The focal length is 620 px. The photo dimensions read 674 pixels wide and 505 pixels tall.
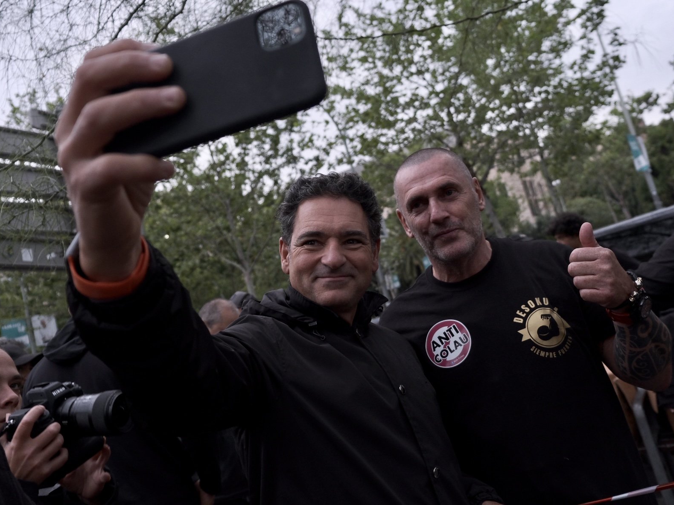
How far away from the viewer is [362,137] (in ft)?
52.8

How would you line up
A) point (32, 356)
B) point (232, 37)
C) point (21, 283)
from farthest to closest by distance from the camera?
point (21, 283), point (32, 356), point (232, 37)

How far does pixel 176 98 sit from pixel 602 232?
6285 mm

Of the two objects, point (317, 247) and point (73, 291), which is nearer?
point (73, 291)

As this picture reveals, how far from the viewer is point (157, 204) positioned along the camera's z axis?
16.7 m

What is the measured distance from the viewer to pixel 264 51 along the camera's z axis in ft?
2.86

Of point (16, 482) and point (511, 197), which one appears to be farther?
point (511, 197)

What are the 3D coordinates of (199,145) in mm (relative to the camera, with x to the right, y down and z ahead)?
(-199, -155, 898)

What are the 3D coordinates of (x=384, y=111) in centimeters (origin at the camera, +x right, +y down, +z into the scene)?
(122, -359, 1570)

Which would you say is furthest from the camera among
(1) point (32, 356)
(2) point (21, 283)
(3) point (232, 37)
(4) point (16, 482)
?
(2) point (21, 283)

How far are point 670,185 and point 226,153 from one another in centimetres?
3715

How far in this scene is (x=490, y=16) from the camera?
21.9 ft

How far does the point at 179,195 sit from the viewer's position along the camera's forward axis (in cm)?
1783

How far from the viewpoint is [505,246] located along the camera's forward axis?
277 cm

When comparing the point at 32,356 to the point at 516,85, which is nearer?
the point at 32,356

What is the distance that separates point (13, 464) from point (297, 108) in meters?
1.59

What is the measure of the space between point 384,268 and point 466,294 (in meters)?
24.9

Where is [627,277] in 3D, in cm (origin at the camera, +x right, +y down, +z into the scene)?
(104, 9, 220)

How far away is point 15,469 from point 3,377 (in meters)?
0.86

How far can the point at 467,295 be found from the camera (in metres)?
2.63

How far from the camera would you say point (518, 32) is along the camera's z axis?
50.9 feet

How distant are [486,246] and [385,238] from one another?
22.9 meters

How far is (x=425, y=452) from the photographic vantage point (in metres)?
1.90
